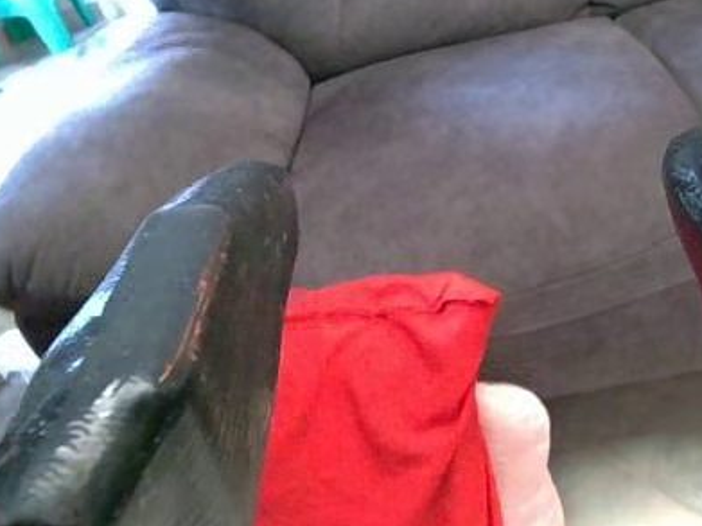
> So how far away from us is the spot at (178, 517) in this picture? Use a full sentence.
The estimated depth of the spot at (178, 517) from the camera is 7cm.
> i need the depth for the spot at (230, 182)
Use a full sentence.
The distance from the camera to the spot at (230, 182) is 8cm.
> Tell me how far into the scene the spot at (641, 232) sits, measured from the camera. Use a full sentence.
Seen from the camera, the spot at (641, 232) lies at a depth of 69cm.
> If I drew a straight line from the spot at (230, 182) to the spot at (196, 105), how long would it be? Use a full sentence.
The spot at (230, 182) and the spot at (196, 105) sit about 78cm from each other.
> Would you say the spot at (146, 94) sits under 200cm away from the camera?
yes
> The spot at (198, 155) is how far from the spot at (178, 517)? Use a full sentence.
The estimated distance from the spot at (198, 155) to the spot at (178, 517) is 71cm.
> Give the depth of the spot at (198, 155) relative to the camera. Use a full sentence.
The distance from the camera to the spot at (198, 155) is 75cm.
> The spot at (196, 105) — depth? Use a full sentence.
The estimated depth of the spot at (196, 105) from the camera is 83cm.
